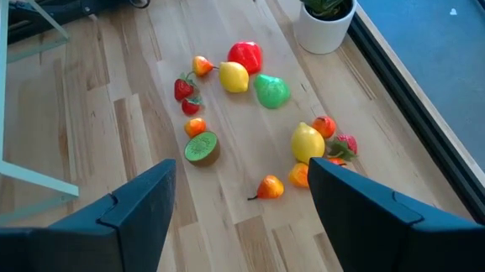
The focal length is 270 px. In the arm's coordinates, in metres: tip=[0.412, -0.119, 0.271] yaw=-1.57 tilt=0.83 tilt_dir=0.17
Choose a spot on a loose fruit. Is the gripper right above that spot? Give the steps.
Loose fruit: pixel (232, 76)
Spot straight below the gripper: (268, 227)
Error right in the picture ≈ -0.037 m
Error up in the picture ≈ 0.207 m
Picture right, in the arm's axes = (cos(yaw), sin(yaw)) = (cos(-1.57), sin(-1.57)) = (0.001, -1.000)
Picture up, in the arm's axes = (-sin(yaw), cos(yaw)) = (1.000, 0.001)
Move = error right × picture right + error up × picture up = -0.037 × (0.001, -1.000) + 0.207 × (1.000, 0.001) = (0.207, 0.037) m
Target = tip + move = (0.412, -0.119) + (0.207, 0.037) = (0.619, -0.082) m
Length of the move = √(0.207² + 0.037²) = 0.210 m
Lined up (within 0.02 m)? 0.210 ≥ 0.02, so no
